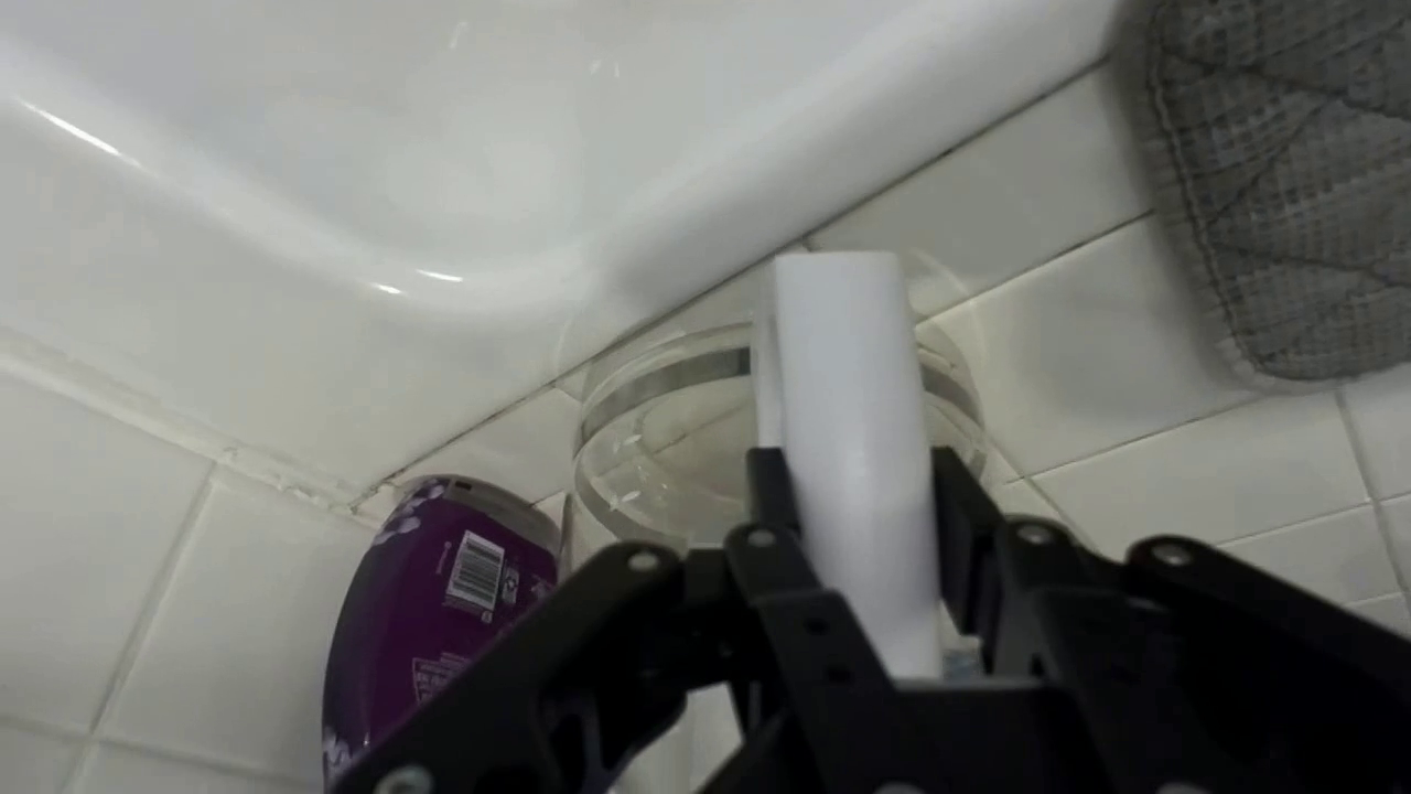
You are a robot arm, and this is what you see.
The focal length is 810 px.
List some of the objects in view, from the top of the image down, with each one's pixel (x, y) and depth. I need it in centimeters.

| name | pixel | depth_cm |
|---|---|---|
| gray quilted pot holder | [1274, 136] | 19.9 |
| white sink | [338, 238] | 26.0 |
| purple bottle | [459, 560] | 33.0 |

